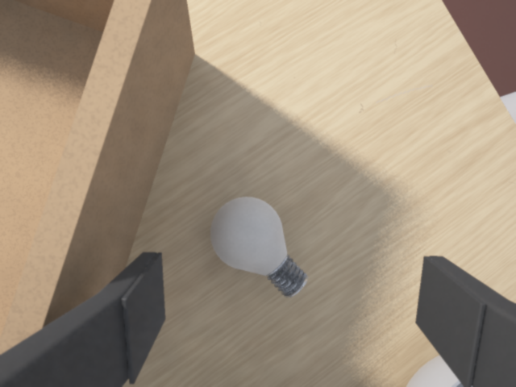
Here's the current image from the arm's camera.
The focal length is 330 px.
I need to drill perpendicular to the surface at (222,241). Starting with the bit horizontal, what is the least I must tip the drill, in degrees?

44 deg

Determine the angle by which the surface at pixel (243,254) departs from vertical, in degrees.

62 deg

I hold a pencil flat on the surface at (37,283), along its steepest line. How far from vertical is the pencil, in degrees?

90 deg

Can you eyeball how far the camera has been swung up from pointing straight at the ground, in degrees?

7 deg

